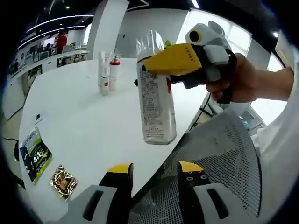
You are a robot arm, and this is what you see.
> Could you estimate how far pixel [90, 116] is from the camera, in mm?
around 253 mm
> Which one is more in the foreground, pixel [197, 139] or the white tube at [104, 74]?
pixel [197, 139]
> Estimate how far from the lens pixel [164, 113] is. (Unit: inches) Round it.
around 3 in
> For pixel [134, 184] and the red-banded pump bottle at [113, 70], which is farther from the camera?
the red-banded pump bottle at [113, 70]
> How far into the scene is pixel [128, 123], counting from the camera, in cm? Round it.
around 29 cm
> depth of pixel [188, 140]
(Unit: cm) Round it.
around 28 cm
